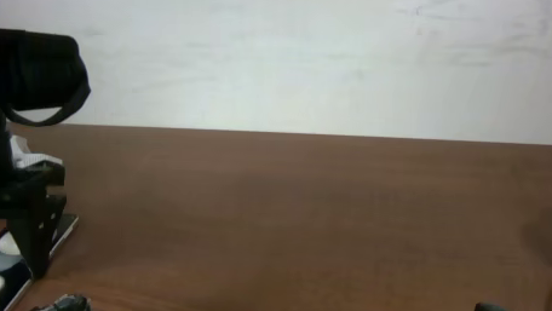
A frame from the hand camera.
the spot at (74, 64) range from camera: 15 inches
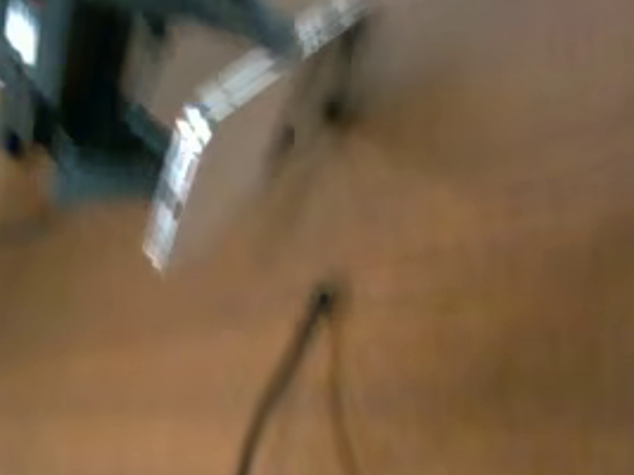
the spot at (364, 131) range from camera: 15 inches
